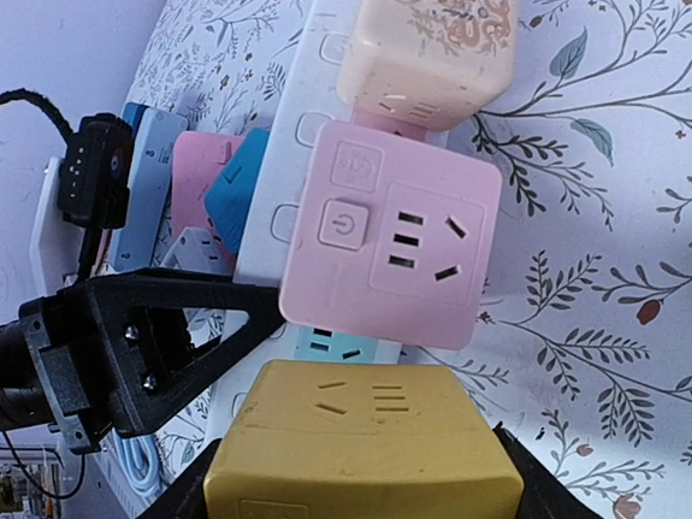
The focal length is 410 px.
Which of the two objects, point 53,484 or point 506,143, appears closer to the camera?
point 506,143

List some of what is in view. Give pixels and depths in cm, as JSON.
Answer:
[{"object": "yellow plug", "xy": [365, 454], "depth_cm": 7.1}]

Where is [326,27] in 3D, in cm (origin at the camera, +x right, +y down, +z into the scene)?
(-0.9, -10.5, 16.6)

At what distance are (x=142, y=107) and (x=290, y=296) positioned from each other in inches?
13.90

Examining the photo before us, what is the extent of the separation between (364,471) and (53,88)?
0.817 metres

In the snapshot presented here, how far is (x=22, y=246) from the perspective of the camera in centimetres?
58.7

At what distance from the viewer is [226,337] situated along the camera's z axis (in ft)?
0.543

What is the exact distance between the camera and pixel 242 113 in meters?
0.336

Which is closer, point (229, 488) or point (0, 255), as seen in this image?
point (229, 488)

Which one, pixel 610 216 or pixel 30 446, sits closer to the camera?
pixel 610 216

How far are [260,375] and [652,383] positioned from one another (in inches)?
5.57

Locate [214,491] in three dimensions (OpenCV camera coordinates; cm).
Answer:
(-2.4, 4.2, 6.3)

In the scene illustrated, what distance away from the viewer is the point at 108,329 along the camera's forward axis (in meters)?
0.137

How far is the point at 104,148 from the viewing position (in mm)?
156

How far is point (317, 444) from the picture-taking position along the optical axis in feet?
0.244

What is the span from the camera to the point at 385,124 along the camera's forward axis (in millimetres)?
160

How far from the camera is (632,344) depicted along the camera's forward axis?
130 mm

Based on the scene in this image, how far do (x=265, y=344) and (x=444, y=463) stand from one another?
0.112 m
